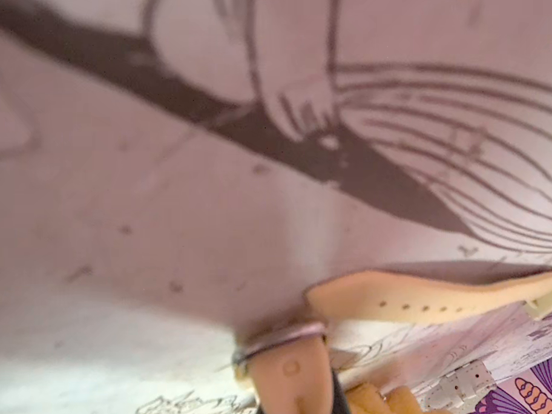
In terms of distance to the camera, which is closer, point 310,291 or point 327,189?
point 327,189

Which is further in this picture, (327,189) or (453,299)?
(453,299)

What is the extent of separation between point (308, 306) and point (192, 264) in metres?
0.034

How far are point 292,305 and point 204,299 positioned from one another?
0.020 m

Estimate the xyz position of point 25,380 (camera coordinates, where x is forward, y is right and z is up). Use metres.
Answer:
(0.067, -0.037, -0.024)

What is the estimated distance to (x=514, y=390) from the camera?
23.99 inches

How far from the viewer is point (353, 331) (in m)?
0.105

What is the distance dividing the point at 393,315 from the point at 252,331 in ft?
0.107

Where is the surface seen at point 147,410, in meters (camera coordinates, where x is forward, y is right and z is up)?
(0.099, -0.028, -0.042)

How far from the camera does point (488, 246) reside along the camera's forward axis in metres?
0.090

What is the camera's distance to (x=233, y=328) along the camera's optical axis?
0.077 meters

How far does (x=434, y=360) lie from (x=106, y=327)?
16.8cm

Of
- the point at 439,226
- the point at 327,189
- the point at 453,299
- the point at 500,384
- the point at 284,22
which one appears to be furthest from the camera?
the point at 500,384

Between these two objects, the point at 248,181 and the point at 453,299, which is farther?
the point at 453,299

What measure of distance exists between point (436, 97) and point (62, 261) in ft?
0.144

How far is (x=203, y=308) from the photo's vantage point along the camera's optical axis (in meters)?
0.067

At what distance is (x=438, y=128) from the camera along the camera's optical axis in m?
0.048

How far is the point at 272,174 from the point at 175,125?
13mm

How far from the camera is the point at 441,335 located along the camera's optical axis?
0.148 metres

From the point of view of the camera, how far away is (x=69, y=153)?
3.5cm

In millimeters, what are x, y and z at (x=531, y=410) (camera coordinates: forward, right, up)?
(593, 368, -271)

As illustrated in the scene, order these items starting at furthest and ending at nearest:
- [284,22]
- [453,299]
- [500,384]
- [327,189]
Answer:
[500,384]
[453,299]
[327,189]
[284,22]

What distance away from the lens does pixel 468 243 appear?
85 millimetres
